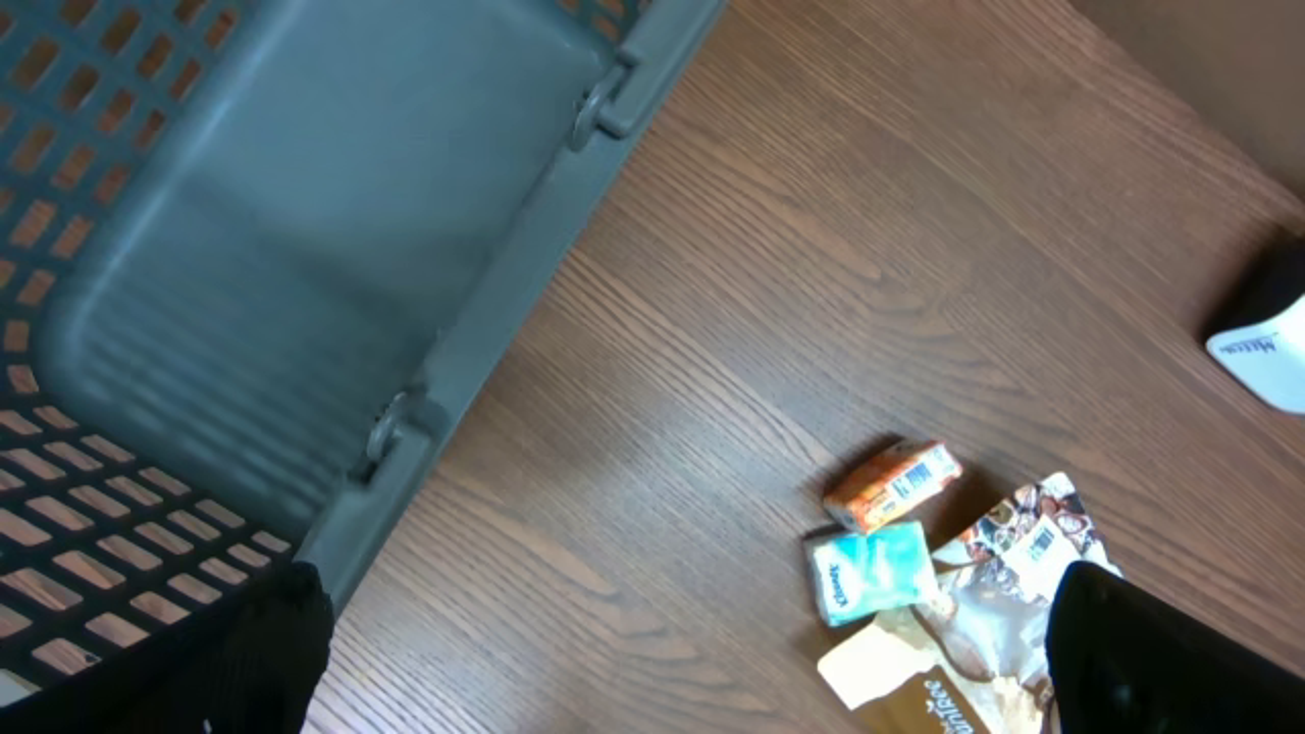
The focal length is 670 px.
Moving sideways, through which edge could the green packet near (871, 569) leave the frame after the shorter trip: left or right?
right
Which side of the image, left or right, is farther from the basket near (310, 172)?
right
